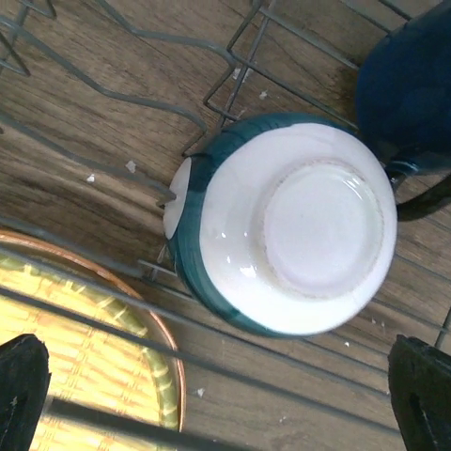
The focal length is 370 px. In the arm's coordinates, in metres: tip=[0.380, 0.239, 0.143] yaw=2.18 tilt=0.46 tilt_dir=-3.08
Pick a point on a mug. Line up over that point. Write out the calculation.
Mug: at (440, 85)
Where the gripper would land: (165, 273)
Offset right in the picture ≈ 0.109 m
Offset up in the picture ≈ 0.092 m
Picture right, in the arm's axes = (cos(yaw), sin(yaw)) = (cos(2.18), sin(2.18)) = (-0.572, 0.820)
Picture up, in the arm's axes = (-sin(yaw), cos(yaw)) = (-0.820, -0.572)
Move = offset right × picture right + offset up × picture up = 0.109 × (-0.572, 0.820) + 0.092 × (-0.820, -0.572) = (-0.138, 0.037) m
Goal = tip + move = (0.380, 0.239) + (-0.138, 0.037) = (0.242, 0.276) m
Distance to move = √((-0.138)² + 0.037²) = 0.143 m
Lined up before moving (within 0.02 m)? 0.143 ≥ 0.02, so no
